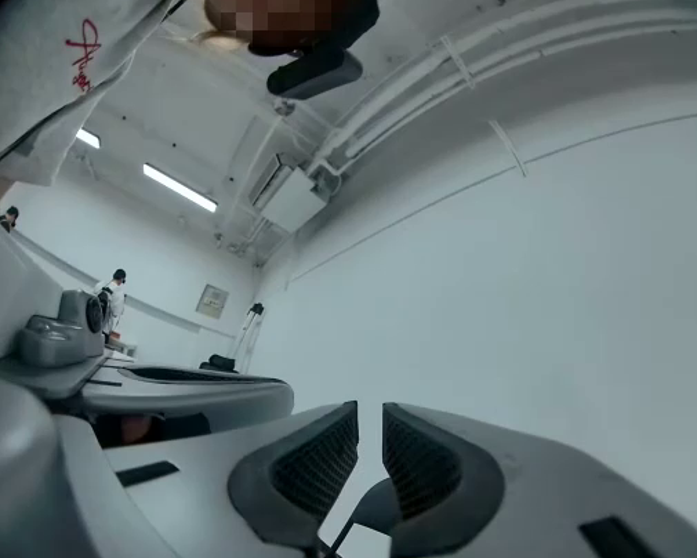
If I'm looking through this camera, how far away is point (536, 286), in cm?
Roughly 63.2 centimetres from the viewpoint.
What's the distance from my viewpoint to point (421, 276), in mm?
Roughly 1113 millimetres from the viewpoint.
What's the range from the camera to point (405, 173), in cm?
169.0 centimetres.
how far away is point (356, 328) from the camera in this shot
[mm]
Depth: 1345 millimetres.
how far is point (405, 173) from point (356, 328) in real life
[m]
Straight line: 1.367 metres.
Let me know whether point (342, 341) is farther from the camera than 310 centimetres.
No
